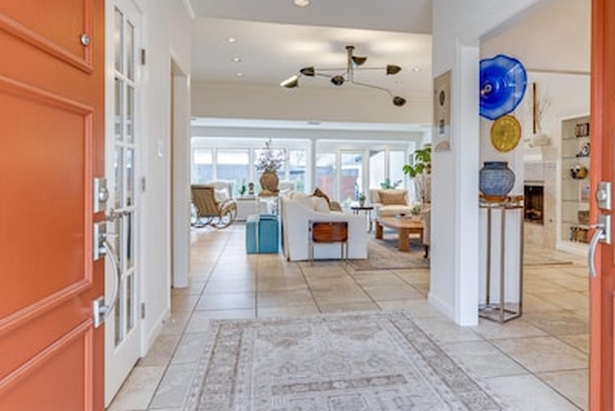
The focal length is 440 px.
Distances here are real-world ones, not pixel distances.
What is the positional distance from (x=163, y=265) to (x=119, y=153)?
1.20m

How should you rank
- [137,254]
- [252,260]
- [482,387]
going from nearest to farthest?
[482,387]
[137,254]
[252,260]

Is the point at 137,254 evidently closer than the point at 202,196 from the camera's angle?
Yes

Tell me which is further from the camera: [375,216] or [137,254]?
[375,216]

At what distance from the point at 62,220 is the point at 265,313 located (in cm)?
261

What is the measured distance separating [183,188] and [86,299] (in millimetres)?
3044

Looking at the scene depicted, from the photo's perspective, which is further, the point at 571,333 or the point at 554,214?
the point at 554,214

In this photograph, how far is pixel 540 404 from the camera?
2086mm

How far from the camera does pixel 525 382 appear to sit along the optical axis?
230 centimetres

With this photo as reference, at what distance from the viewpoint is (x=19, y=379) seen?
3.32 ft

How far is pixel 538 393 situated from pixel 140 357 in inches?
87.6

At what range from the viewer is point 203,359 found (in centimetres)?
274

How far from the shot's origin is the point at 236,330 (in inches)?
127

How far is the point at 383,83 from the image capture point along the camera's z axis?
814 centimetres

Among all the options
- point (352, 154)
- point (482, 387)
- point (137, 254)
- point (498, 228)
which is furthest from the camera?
point (352, 154)

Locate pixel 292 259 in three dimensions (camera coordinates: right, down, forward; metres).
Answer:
(-0.16, 0.68, 5.71)

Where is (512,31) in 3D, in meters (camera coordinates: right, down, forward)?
(1.84, -1.56, 3.69)

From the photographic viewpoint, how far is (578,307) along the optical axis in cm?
357

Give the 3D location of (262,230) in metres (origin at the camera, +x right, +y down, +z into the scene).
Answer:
(-0.61, 0.33, 6.26)

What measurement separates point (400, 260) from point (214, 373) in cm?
359

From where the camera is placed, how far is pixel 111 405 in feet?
7.25

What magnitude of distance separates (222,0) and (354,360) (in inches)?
124

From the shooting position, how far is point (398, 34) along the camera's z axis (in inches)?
210
